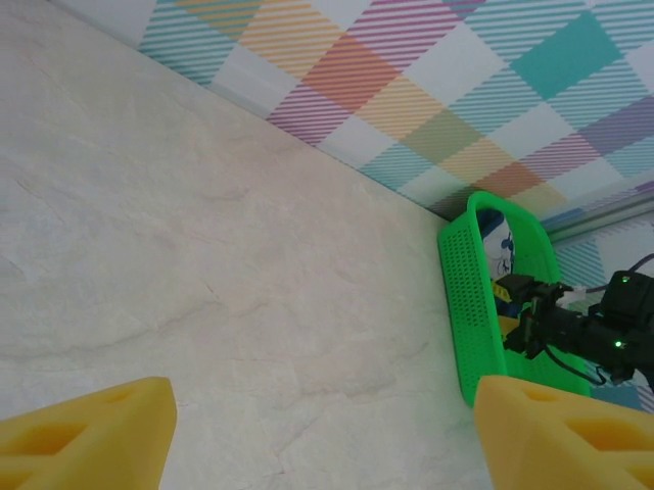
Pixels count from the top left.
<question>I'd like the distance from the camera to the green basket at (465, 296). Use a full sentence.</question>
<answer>Measured from the camera, the green basket at (465, 296) is 628 mm away.</answer>
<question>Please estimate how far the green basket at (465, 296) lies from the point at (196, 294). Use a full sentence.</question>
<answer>In the real scene, the green basket at (465, 296) and the point at (196, 294) are separated by 417 mm, point to point.</answer>
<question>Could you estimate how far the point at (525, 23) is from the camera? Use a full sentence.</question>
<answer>From the viewpoint of this photo, the point at (525, 23) is 421 mm away.</answer>
